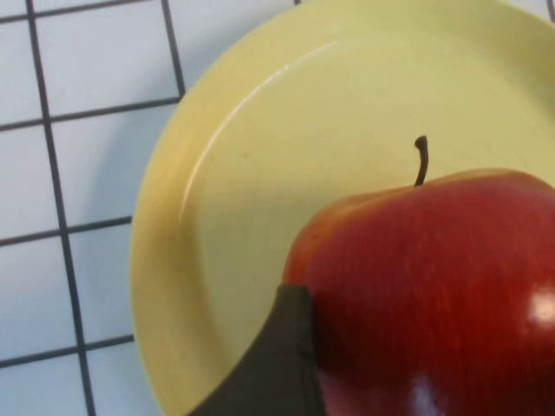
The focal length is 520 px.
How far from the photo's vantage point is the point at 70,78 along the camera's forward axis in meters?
0.187

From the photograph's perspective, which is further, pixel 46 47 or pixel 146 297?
pixel 46 47

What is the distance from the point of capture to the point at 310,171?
0.184 m

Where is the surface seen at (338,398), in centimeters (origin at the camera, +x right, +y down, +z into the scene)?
(1.2, 3.4, 9.8)

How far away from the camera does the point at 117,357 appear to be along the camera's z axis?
174mm

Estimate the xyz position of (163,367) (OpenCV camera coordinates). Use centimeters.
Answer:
(-3.3, 4.6, 15.8)

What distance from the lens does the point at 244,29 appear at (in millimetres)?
193

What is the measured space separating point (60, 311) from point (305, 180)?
0.307ft

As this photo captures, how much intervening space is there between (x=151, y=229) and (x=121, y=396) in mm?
56

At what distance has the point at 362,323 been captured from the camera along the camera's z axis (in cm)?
9.2

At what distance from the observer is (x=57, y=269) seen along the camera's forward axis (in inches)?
6.98

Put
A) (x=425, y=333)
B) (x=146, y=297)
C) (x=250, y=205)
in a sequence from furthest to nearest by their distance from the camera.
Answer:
(x=250, y=205) → (x=146, y=297) → (x=425, y=333)

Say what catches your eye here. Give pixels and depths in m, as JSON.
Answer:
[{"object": "yellow plate", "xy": [261, 173], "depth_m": 0.183}, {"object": "apple", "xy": [434, 287], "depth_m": 0.087}]

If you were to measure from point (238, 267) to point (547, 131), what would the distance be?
121mm

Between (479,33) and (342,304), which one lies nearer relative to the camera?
(342,304)

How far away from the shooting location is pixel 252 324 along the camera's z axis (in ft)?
0.575

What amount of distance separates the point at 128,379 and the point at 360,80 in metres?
0.130

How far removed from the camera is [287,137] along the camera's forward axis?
18.5 cm
